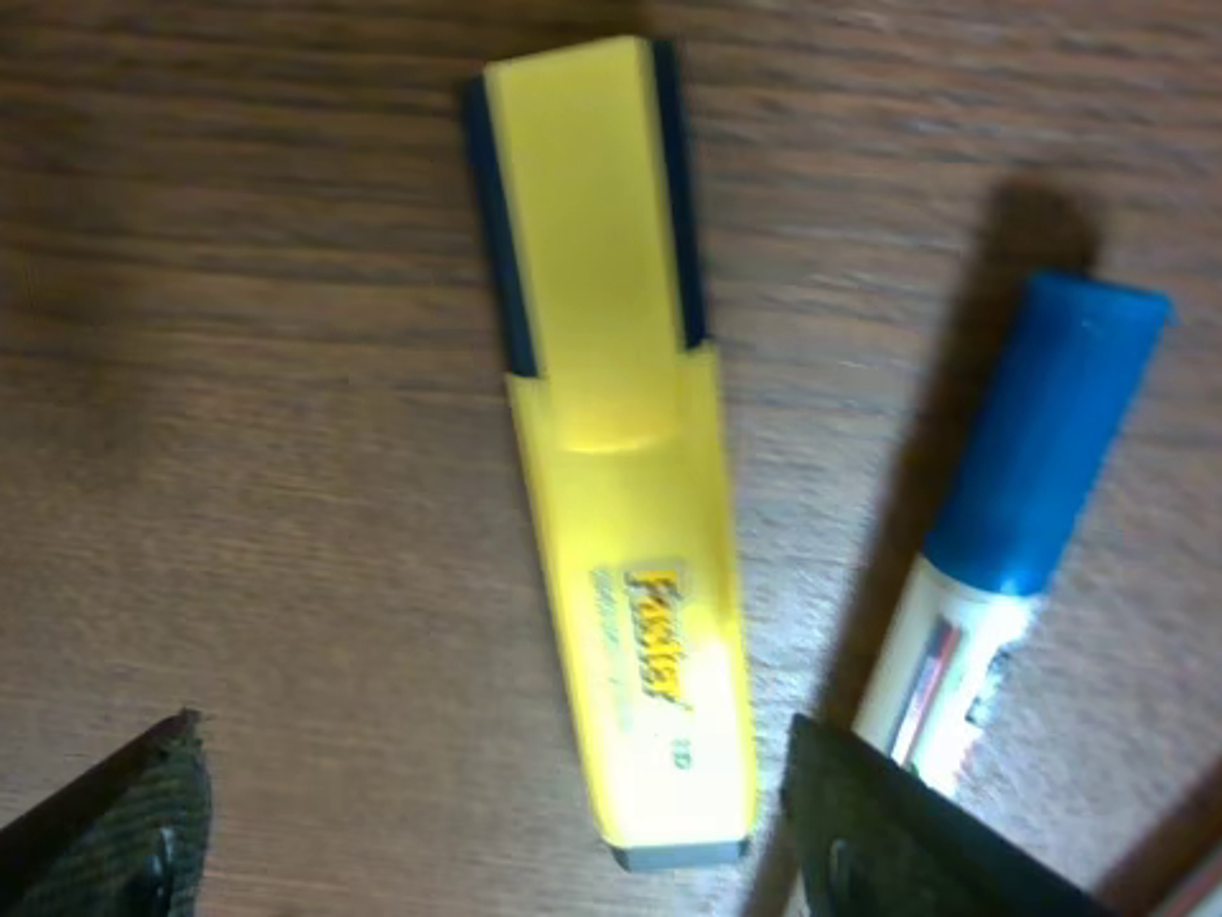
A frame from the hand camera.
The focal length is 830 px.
> Would you mind estimating how wide the yellow highlighter at <576, 123> is? Use a full sentence.
Edge to edge, the yellow highlighter at <576, 123> spans 24 mm.
